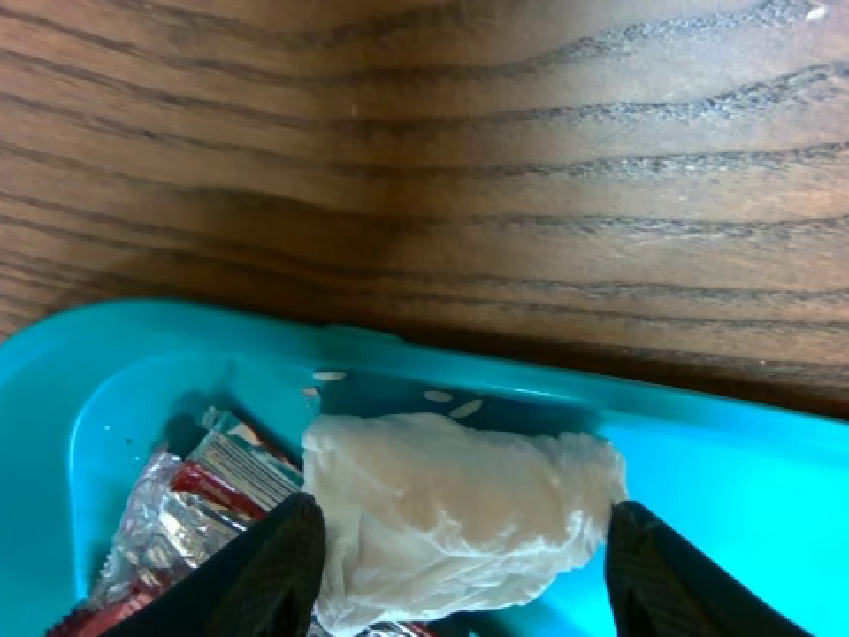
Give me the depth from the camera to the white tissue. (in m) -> 0.094 m
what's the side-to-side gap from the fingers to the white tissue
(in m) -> 0.001 m right
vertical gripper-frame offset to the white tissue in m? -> 0.003 m up
